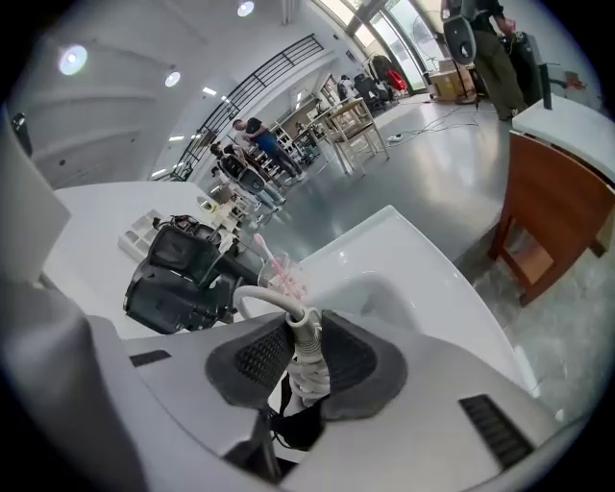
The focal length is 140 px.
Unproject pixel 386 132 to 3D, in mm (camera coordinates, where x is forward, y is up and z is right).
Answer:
(1838, 1724, 1225)

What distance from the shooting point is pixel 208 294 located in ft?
4.323

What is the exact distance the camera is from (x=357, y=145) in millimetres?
2126

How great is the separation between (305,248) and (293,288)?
3.549 ft

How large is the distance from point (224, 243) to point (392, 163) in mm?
1831

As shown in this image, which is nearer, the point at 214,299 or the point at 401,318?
the point at 401,318

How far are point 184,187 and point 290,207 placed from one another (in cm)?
354.5

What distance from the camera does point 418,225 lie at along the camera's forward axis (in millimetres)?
736

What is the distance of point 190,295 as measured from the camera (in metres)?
1.148

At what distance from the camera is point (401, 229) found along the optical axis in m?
0.253

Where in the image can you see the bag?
(303, 427)

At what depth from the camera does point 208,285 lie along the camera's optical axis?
1196mm

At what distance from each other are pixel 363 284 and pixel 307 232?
1.271m

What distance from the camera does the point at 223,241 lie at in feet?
4.095

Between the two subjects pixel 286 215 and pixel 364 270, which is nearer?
pixel 364 270

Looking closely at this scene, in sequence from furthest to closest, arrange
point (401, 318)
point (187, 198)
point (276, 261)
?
point (187, 198) > point (276, 261) > point (401, 318)

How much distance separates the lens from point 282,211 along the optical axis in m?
2.399

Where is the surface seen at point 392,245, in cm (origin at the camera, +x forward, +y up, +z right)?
(24.7, -1.0, 15.3)
